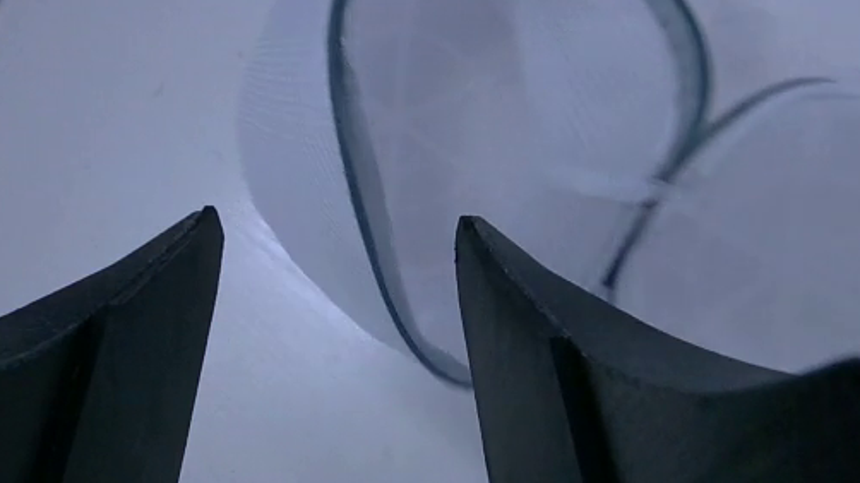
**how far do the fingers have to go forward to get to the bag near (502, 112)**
13.9 centimeters

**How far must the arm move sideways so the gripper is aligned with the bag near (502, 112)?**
right 7.2 centimeters

